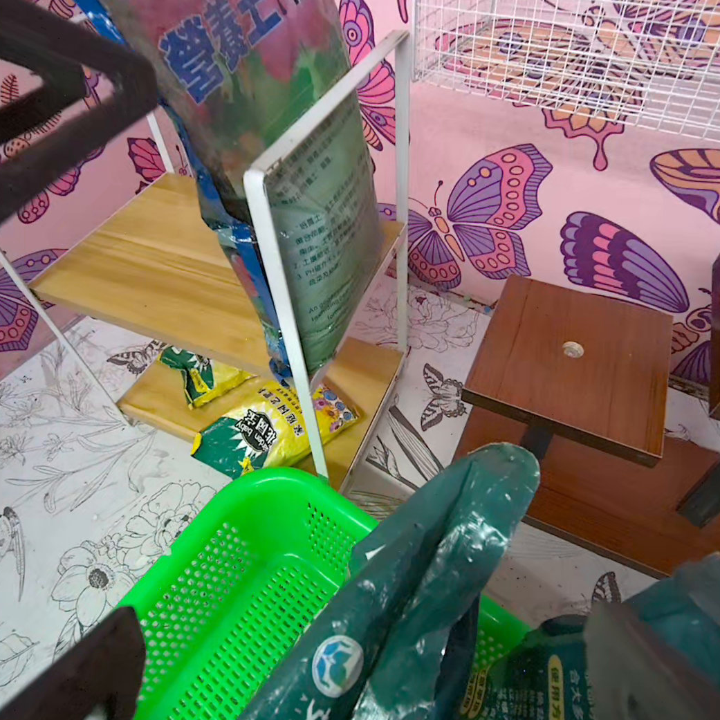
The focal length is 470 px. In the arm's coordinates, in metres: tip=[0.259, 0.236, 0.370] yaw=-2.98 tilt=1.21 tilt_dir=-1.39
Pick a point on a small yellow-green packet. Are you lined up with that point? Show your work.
Small yellow-green packet: at (256, 435)
Spot straight below the gripper: (380, 712)
Error right in the image ≈ -0.129 m
Error up in the image ≈ 0.250 m
Image right, in the arm's axes = (cos(yaw), sin(yaw)) = (cos(-2.98), sin(-2.98)) = (-0.987, -0.161)
Image up, in the arm's axes = (-sin(yaw), cos(yaw)) = (0.161, -0.987)
Move = error right × image right + error up × image up = -0.129 × (-0.987, -0.161) + 0.250 × (0.161, -0.987) = (0.168, -0.226) m
New position = tip + move = (0.259, 0.236) + (0.168, -0.226) = (0.427, 0.010) m
Distance to move = √(0.168² + (-0.226)²) = 0.282 m
Lined up (within 0.02 m)? 0.282 ≥ 0.02, so no
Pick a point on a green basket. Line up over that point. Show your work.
Green basket: at (228, 599)
Spot straight below the gripper: (380, 712)
Error right in the image ≈ -0.147 m
Error up in the image ≈ 0.120 m
Image right, in the arm's axes = (cos(yaw), sin(yaw)) = (cos(-2.98), sin(-2.98)) = (-0.987, -0.161)
Image up, in the arm's axes = (-sin(yaw), cos(yaw)) = (0.161, -0.987)
Move = error right × image right + error up × image up = -0.147 × (-0.987, -0.161) + 0.120 × (0.161, -0.987) = (0.164, -0.095) m
New position = tip + move = (0.259, 0.236) + (0.164, -0.095) = (0.423, 0.141) m
Distance to move = √(0.164² + (-0.095)²) = 0.190 m
Lined up to begin with (within 0.02 m)? 0.190 ≥ 0.02, so no
